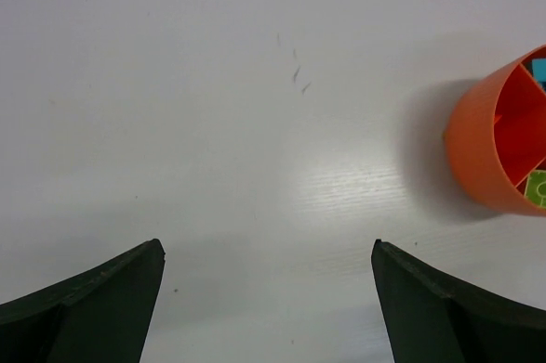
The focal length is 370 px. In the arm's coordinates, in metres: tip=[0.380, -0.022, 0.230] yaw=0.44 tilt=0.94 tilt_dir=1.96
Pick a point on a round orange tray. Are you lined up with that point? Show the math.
Round orange tray: at (507, 131)
Going straight down, the gripper lands at: (258, 237)
Offset right in the image: about 0.228 m
Offset up in the image: about 0.097 m
Image right, in the arm's axes = (cos(yaw), sin(yaw)) = (cos(0.44), sin(0.44)) = (0.905, 0.426)
Image up, in the arm's axes = (-sin(yaw), cos(yaw)) = (-0.426, 0.905)
Move = offset right * image right + offset up * image up = 0.228 * (0.905, 0.426) + 0.097 * (-0.426, 0.905) = (0.165, 0.185) m
New position = tip + move = (0.380, -0.022) + (0.165, 0.185) = (0.545, 0.163) m
Length of the move = sqrt(0.165^2 + 0.185^2) = 0.248 m
Lined up (within 0.02 m)? 0.248 >= 0.02, so no
